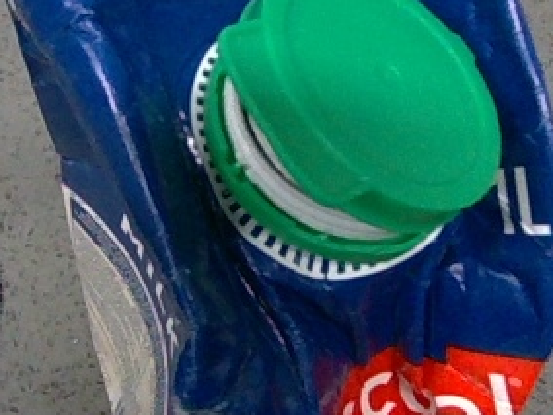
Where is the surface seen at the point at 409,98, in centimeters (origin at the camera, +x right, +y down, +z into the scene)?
(1.3, -1.1, 7.8)

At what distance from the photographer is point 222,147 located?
0.263 feet

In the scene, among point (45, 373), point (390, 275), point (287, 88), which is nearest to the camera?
point (287, 88)

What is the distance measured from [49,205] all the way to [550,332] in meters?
0.221

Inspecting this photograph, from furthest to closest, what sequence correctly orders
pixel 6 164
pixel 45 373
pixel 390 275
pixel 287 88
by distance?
pixel 6 164, pixel 45 373, pixel 390 275, pixel 287 88

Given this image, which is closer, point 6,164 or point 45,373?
point 45,373

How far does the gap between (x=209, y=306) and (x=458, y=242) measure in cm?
3.4

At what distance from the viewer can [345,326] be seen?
0.092 meters

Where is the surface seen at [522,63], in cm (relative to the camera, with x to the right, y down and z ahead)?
(2.7, -1.6, 8.7)

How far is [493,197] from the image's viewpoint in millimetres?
91

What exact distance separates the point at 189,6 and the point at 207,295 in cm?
3.1

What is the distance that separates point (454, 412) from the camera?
0.327 feet

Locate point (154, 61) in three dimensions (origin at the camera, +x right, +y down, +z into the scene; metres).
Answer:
(-0.013, -0.015, 0.079)

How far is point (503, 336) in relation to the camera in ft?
0.304

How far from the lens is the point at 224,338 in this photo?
7.7 centimetres

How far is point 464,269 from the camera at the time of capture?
3.71 inches

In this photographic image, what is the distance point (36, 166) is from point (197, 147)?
0.219 meters

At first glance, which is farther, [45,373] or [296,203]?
[45,373]

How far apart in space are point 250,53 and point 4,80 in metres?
0.256

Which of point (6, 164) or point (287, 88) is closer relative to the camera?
point (287, 88)

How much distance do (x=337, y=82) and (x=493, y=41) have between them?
0.081 ft

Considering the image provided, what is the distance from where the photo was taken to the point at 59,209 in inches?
10.98

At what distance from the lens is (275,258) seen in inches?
3.27
